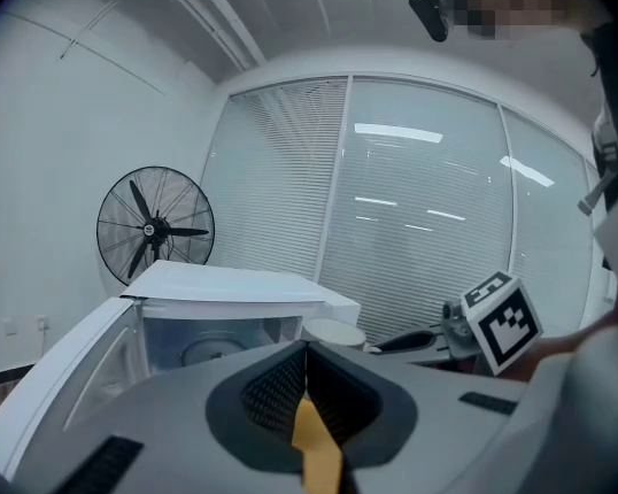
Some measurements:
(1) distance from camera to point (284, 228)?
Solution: I'd say 1.026 m.
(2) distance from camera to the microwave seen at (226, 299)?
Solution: I'd say 0.243 m.
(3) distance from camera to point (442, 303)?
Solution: I'd say 0.751 m.
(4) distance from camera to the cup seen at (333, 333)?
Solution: I'd say 0.185 m.
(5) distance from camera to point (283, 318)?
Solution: I'd say 0.390 m.
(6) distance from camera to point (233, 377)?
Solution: I'd say 0.056 m.
